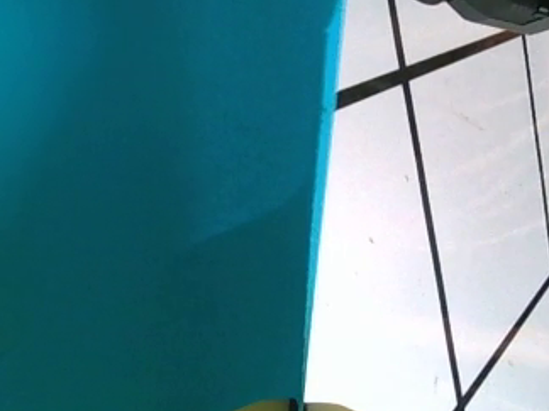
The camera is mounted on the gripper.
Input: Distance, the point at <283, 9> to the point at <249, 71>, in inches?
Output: 0.4 inches.
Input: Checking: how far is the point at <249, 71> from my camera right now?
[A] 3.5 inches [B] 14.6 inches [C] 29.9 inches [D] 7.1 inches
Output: A
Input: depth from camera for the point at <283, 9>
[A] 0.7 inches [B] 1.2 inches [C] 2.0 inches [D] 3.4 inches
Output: D
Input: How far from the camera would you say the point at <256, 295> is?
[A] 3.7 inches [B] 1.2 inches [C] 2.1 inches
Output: A
